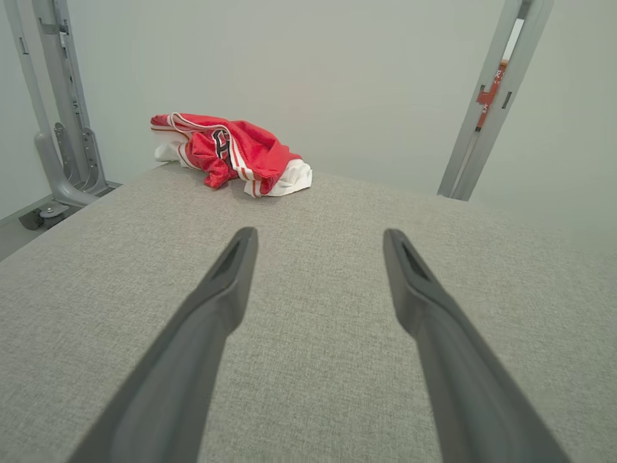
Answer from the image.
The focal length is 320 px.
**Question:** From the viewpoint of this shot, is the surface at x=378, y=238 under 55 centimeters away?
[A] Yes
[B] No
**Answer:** A

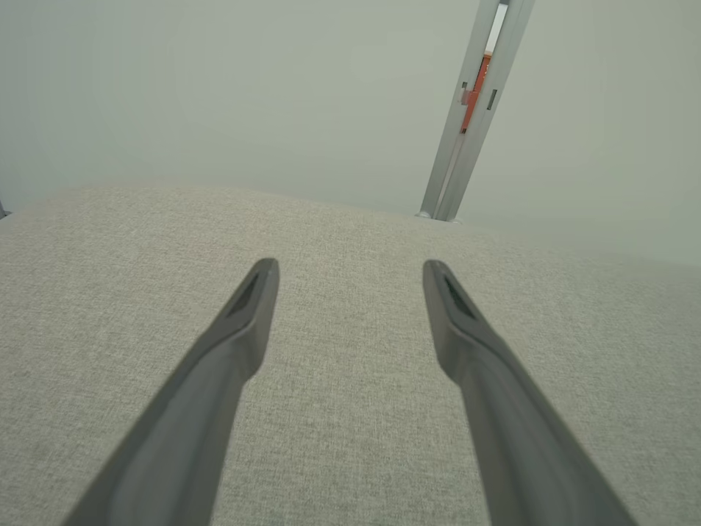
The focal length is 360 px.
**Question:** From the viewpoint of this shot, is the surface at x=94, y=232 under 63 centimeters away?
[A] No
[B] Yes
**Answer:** B

